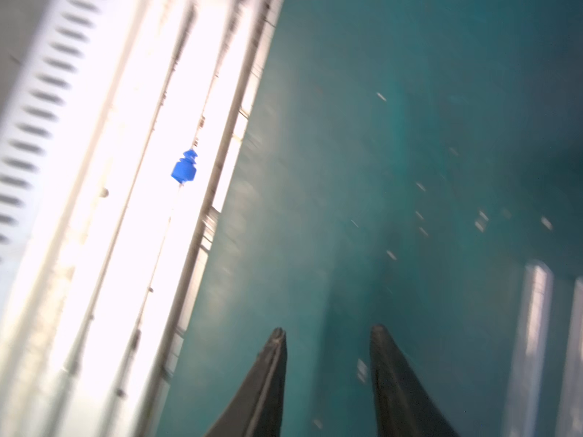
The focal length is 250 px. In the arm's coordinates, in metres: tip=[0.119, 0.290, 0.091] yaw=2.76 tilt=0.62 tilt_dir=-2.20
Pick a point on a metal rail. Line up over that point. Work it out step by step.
Metal rail: at (124, 227)
Spot straight below the gripper: (304, 296)
Offset right in the image ≈ -0.120 m
Offset up in the image ≈ 0.044 m
Image right, in the arm's axes = (cos(yaw), sin(yaw)) = (cos(2.76), sin(2.76)) = (-0.928, 0.372)
Image up, in the arm's axes = (-sin(yaw), cos(yaw)) = (-0.372, -0.928)
Move = offset right × image right + offset up × image up = -0.120 × (-0.928, 0.372) + 0.044 × (-0.372, -0.928) = (0.095, -0.085) m
New position = tip + move = (0.119, 0.290) + (0.095, -0.085) = (0.214, 0.205) m
Length of the move = √(0.095² + (-0.085)²) = 0.127 m
Lined up to begin with (within 0.02 m)? 0.127 ≥ 0.02, so no
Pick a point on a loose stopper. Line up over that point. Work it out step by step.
Loose stopper: at (185, 168)
Spot straight below the gripper: (304, 296)
Offset right in the image ≈ -0.084 m
Offset up in the image ≈ 0.083 m
Image right, in the arm's axes = (cos(yaw), sin(yaw)) = (cos(2.76), sin(2.76)) = (-0.928, 0.372)
Image up, in the arm's axes = (-sin(yaw), cos(yaw)) = (-0.372, -0.928)
Move = offset right × image right + offset up × image up = -0.084 × (-0.928, 0.372) + 0.083 × (-0.372, -0.928) = (0.047, -0.108) m
New position = tip + move = (0.119, 0.290) + (0.047, -0.108) = (0.166, 0.182) m
Length of the move = √(0.047² + (-0.108)²) = 0.118 m
Lined up to begin with (within 0.02 m)? 0.118 ≥ 0.02, so no
